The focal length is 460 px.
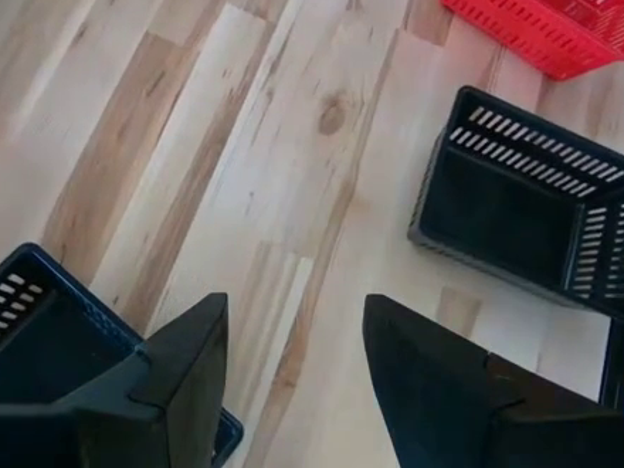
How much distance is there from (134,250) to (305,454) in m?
0.174

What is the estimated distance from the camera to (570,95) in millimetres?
414

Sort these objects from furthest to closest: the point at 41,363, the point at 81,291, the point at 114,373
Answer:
the point at 41,363, the point at 81,291, the point at 114,373

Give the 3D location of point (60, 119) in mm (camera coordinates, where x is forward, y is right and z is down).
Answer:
(302, -175, -80)

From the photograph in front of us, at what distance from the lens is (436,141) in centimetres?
35.7

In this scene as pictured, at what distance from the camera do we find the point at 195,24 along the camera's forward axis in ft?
1.128

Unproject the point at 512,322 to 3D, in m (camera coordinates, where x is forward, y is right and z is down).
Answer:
(0.353, 0.146, 0.065)

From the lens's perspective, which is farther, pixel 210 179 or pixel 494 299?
pixel 494 299

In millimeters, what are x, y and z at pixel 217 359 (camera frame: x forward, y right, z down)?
(86, -18, 24)

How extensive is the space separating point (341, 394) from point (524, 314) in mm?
153

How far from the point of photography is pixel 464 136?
35.8cm

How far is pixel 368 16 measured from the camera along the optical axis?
383mm

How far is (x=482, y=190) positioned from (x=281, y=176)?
158 millimetres

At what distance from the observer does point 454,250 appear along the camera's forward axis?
0.311 metres

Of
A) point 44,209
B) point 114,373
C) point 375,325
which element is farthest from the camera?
point 44,209

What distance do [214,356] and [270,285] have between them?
0.761 ft

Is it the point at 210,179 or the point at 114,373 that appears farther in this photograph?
the point at 210,179

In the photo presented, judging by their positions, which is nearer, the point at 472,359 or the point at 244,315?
the point at 472,359

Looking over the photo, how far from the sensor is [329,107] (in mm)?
355

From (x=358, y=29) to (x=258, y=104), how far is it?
0.359 feet

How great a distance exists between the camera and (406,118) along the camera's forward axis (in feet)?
1.213

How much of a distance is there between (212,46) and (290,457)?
29.7 centimetres

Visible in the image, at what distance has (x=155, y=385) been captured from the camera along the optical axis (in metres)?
0.061
